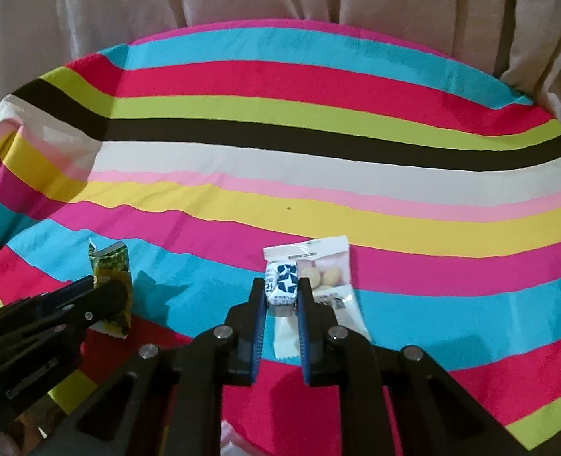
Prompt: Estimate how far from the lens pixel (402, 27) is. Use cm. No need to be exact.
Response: 25 cm or so.

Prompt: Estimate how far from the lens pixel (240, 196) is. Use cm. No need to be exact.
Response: 24 cm or so.

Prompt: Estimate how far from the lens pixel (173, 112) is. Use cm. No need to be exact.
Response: 32 cm or so.

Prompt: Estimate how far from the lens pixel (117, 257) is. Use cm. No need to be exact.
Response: 14 cm or so.

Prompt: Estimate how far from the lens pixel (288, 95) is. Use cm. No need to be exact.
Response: 31 cm or so.

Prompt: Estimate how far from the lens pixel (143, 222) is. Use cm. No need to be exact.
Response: 21 cm or so.

